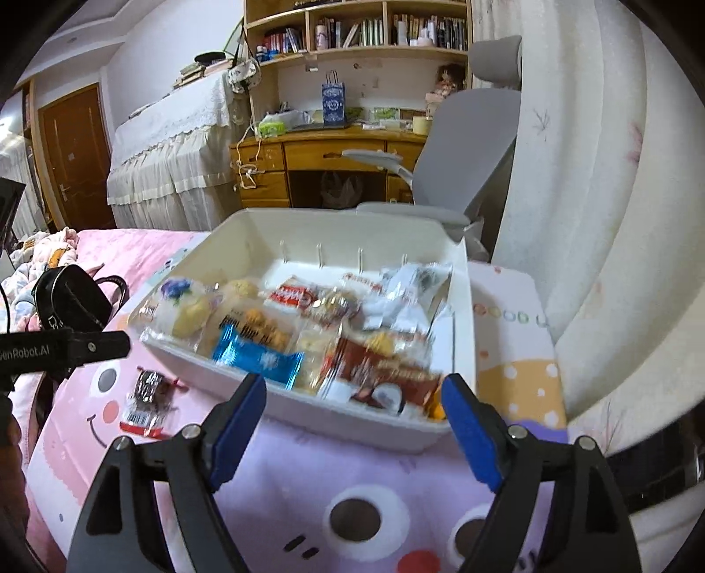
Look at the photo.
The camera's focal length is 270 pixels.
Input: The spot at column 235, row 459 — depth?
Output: The camera is 7.4 centimetres from the spot at column 235, row 459.
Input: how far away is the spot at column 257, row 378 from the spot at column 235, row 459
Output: Somewhere around 3.8 centimetres.
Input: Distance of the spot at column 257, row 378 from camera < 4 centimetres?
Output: Nope
